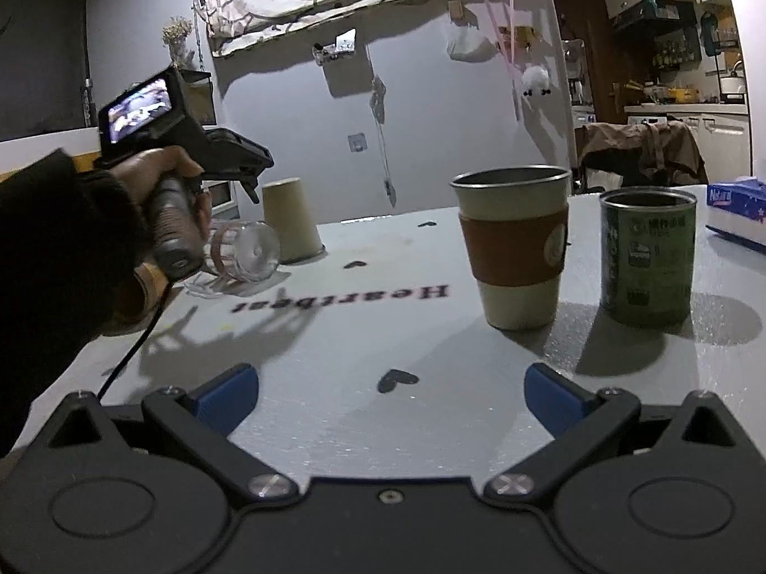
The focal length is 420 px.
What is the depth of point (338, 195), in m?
1.310
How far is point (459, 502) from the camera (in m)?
0.053
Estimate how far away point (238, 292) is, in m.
0.444
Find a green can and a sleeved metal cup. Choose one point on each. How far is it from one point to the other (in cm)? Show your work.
Green can: pixel (647, 255), depth ≈ 22.4 cm
Sleeved metal cup: pixel (517, 244), depth ≈ 24.5 cm
Difference across the image ≈ 8.3 cm
Depth difference = 24.5 - 22.4 = 2.1 cm
Straight-line distance = √(difference across the image² + depth difference²) = √(8.3² + 2.1²) = 8.6 cm
